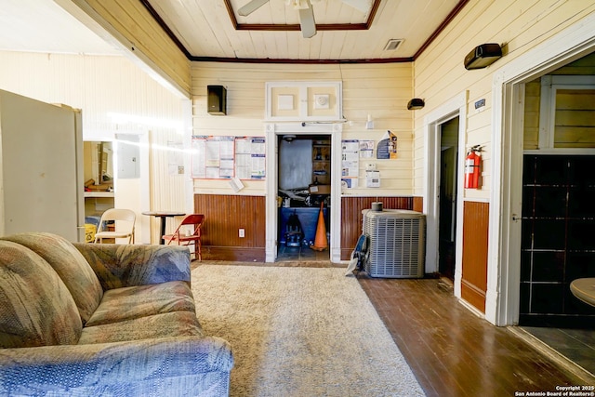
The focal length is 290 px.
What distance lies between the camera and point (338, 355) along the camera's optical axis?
75.5 inches

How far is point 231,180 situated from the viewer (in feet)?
14.0

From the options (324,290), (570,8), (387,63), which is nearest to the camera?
(570,8)

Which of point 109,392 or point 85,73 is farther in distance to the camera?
point 85,73

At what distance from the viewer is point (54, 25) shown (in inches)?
142

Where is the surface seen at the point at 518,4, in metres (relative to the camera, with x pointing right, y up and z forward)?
(1.67, 1.47, 2.18)

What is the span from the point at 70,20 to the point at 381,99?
13.4 ft

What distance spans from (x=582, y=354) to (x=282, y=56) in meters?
4.35

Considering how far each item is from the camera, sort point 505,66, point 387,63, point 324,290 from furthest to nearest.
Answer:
point 387,63 > point 324,290 > point 505,66

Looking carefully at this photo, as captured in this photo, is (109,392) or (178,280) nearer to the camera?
(109,392)

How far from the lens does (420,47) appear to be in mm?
3838

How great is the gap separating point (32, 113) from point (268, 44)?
8.82ft

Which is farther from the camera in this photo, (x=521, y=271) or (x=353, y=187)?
(x=353, y=187)

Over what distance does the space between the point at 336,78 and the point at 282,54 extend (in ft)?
2.77

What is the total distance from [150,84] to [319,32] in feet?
8.99

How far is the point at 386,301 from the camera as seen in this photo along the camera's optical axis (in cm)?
289

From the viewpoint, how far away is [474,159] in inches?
104

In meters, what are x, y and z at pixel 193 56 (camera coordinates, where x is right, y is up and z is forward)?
(-1.50, 2.05, 4.14)

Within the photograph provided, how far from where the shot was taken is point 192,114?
4262 mm

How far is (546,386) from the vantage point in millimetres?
1648

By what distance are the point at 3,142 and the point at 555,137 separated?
408cm

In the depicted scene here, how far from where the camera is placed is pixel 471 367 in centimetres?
182

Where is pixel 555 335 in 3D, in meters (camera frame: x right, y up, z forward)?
(2.00, -1.06, 2.23)
